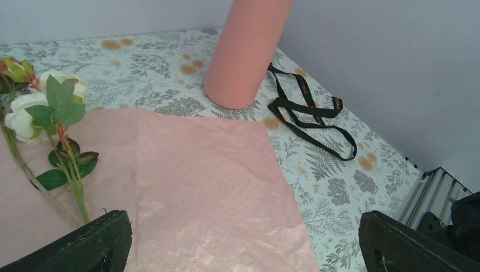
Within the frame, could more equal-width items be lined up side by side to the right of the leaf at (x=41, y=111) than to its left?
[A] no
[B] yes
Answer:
B
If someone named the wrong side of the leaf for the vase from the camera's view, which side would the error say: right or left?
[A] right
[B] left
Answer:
B
